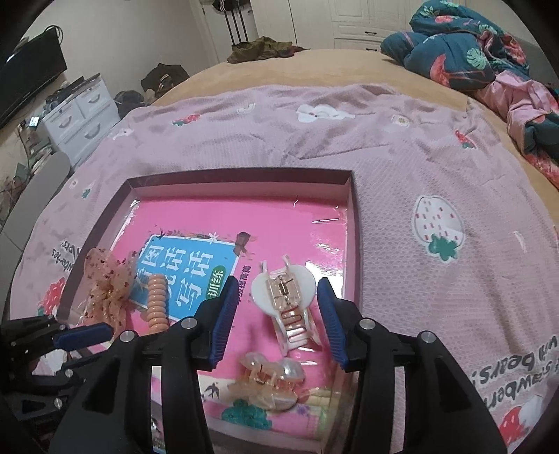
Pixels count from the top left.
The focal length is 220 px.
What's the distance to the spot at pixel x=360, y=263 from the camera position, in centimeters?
13.3
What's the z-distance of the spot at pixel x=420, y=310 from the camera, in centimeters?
12.6
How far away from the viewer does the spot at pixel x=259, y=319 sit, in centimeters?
15.5
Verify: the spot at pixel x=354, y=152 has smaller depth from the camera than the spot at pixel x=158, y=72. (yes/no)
Yes
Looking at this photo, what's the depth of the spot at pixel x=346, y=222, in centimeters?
19.6
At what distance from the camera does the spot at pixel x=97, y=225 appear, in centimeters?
21.2
